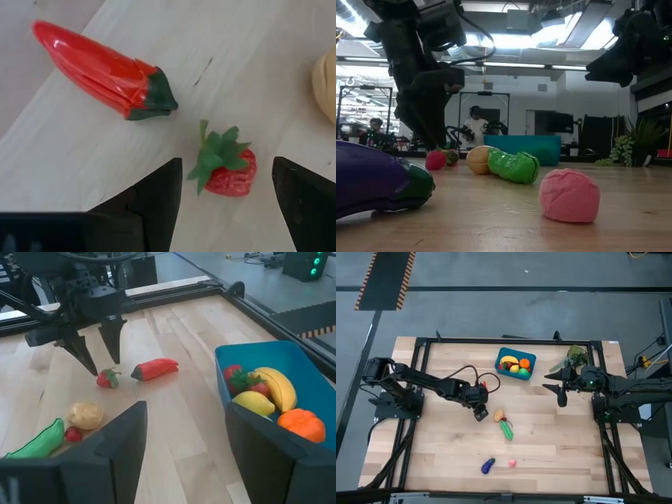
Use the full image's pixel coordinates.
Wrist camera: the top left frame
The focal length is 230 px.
Query: Hey, how wide's the red chili at (101, 70)? Roughly is fine.
Result: 1 inch
Query: Now find how far the red chili at (101, 70) is from the strawberry at (228, 164). Roughly is fine.
Result: 3 inches
Query: What depth does the camera see the red chili at (101, 70) at? Roughly is fine.
Result: 4 inches
